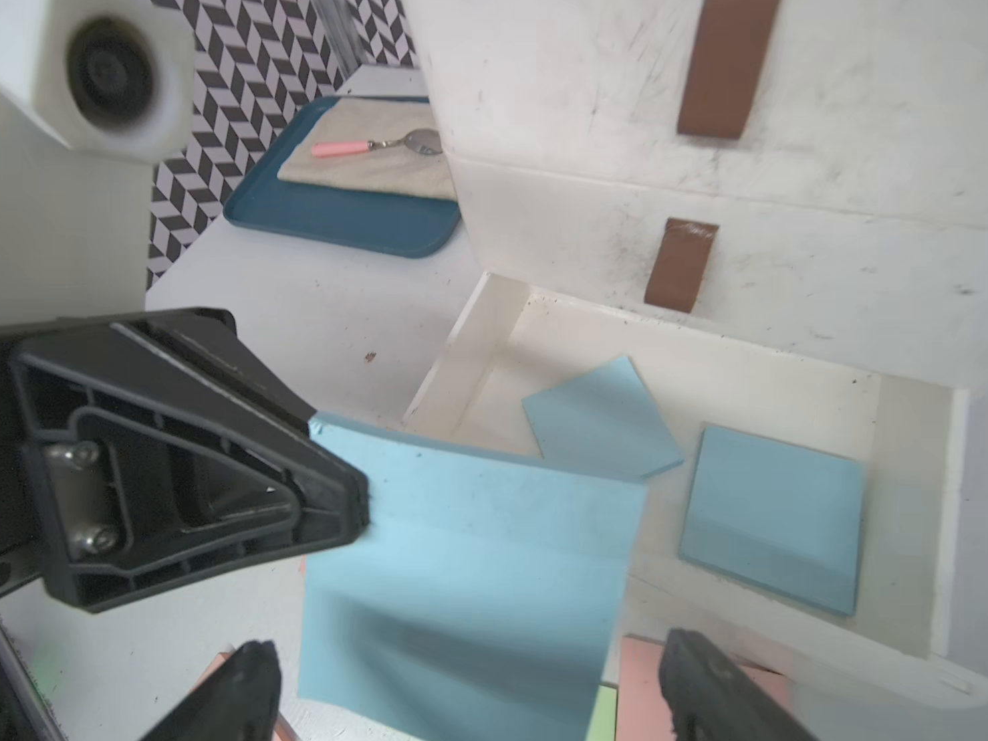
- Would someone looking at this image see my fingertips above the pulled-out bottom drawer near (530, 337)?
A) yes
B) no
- B
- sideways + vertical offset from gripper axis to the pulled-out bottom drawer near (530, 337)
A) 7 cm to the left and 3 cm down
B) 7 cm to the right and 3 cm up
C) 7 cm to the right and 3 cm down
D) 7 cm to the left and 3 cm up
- C
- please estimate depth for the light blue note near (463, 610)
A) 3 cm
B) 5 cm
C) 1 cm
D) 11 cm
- D
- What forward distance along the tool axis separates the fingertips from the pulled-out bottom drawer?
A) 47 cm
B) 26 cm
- B
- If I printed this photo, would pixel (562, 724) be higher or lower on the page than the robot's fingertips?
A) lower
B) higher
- A
